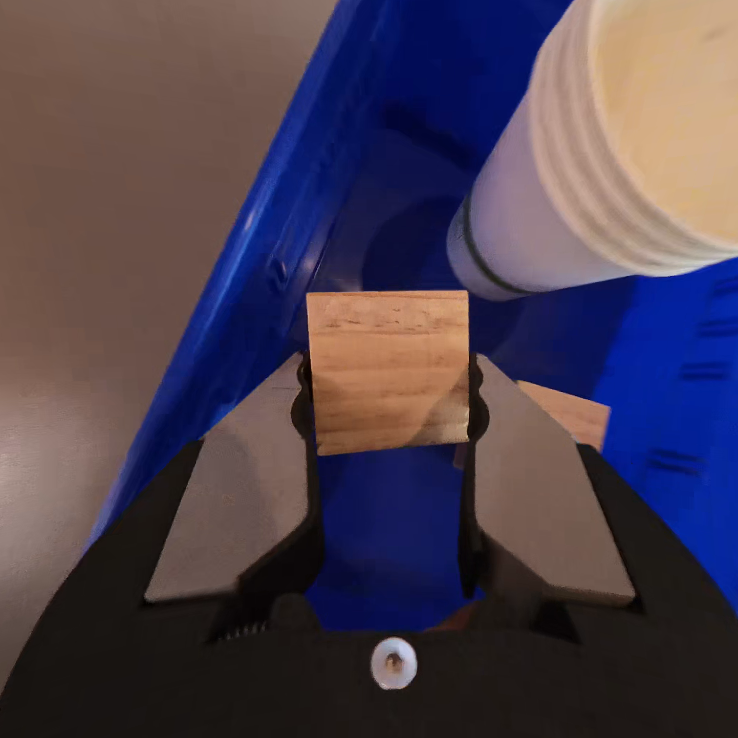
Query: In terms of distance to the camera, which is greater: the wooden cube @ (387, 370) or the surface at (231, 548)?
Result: the wooden cube @ (387, 370)
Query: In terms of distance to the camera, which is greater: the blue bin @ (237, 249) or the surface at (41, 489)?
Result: the surface at (41, 489)
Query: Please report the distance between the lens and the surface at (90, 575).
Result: about 6.4 cm
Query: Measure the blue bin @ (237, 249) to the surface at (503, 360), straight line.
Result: about 16.7 cm
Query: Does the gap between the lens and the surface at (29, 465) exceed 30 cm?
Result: no
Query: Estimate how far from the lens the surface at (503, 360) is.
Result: about 23.0 cm
